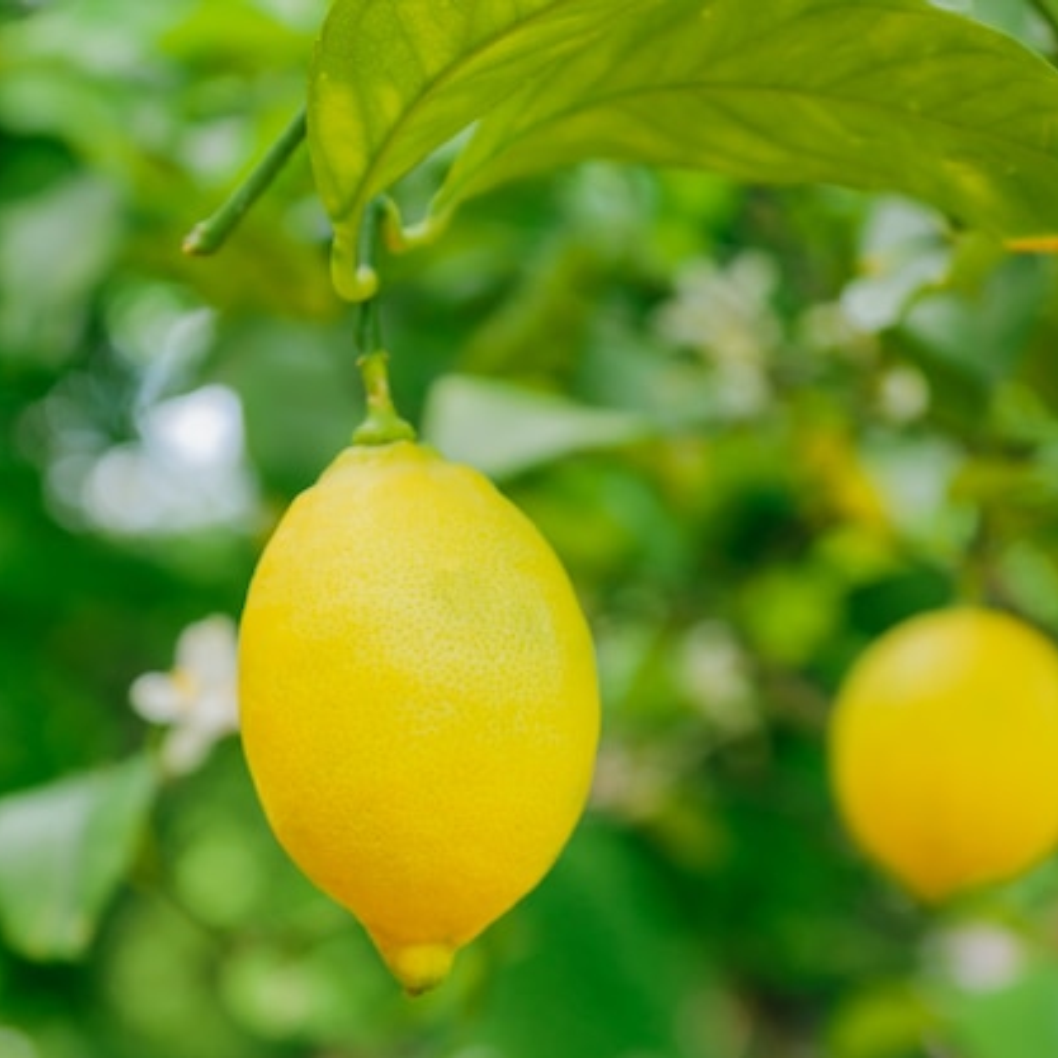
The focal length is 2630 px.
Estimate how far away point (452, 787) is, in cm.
41.2
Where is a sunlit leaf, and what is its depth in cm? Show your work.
Pixel: (516, 424)
Endpoints: (424, 419), (643, 435)
Apparent size = sqrt((643 - 424)**2 + (435 - 419)**2) = 220 px
Actual size ~ 5.0 cm
Depth = focal length * actual size / apparent size = 2630 * 5.0 / 220 = 59.8 cm
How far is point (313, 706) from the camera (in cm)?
41.4
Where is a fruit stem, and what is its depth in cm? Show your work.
Pixel: (374, 356)
Endpoints: (366, 209), (381, 442)
Apparent size = sqrt((381 - 366)**2 + (442 - 209)**2) = 233 px
Actual size ~ 4.0 cm
Depth = focal length * actual size / apparent size = 2630 * 4.0 / 233 = 45.2 cm
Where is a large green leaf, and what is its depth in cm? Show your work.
Pixel: (62, 856)
Endpoints: (3, 932), (135, 757)
Apparent size = sqrt((135 - 3)**2 + (932 - 757)**2) = 219 px
Actual size ~ 5.0 cm
Depth = focal length * actual size / apparent size = 2630 * 5.0 / 219 = 60.0 cm
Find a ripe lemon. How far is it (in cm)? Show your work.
Pixel: (417, 701)
Endpoints: (391, 447), (442, 975)
Apparent size = sqrt((442 - 391)**2 + (975 - 447)**2) = 530 px
Actual size ~ 8.4 cm
Depth = focal length * actual size / apparent size = 2630 * 8.4 / 530 = 41.7 cm
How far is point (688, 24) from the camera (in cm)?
43.5
